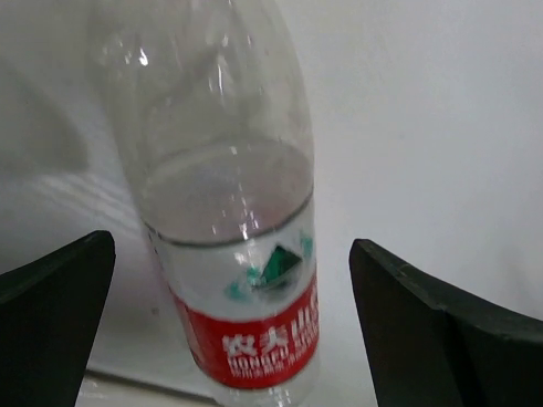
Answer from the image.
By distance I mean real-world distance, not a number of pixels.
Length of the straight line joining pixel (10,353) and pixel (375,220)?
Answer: Approx. 0.217 metres.
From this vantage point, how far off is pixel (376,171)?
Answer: Approx. 0.244 metres.
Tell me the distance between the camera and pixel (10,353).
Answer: Approx. 0.085 metres.
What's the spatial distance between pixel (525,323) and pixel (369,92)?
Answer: Approx. 0.150 metres.
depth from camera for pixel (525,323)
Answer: Approx. 0.080 metres.
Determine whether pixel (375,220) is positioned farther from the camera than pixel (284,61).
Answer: Yes.
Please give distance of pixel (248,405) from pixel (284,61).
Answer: Approx. 0.152 metres.
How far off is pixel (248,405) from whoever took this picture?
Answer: Approx. 0.198 metres.
